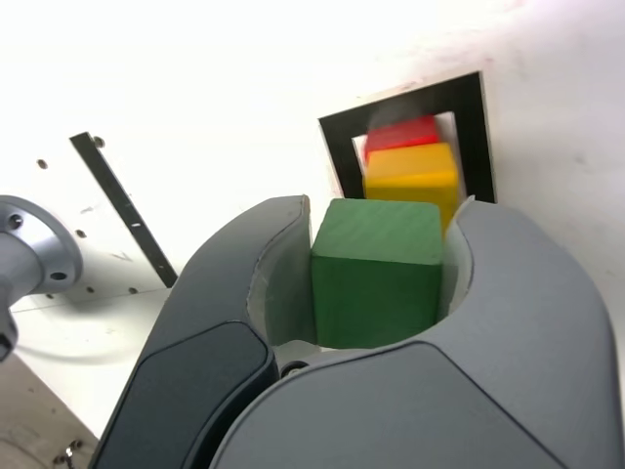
How far back from the lens is the red cube seen at 401,133?
(A) 46.2 cm (B) 22.0 cm
B
How far back from the lens is the spot at pixel 486,333?
(A) 6.2 cm (B) 12.9 cm
A
How far back from the lens is the spot at pixel 448,58?
(A) 21.0 cm (B) 12.1 cm
A
How far back from the lens is the spot at pixel 397,26?
(A) 9.4 cm (B) 20.7 cm (C) 45.5 cm
B
How far back from the lens is the spot at pixel 222,375?
(A) 4.5 cm (B) 6.5 cm
B
How far back from the lens is the spot at pixel 62,243?
(A) 33.9 cm (B) 23.9 cm
A
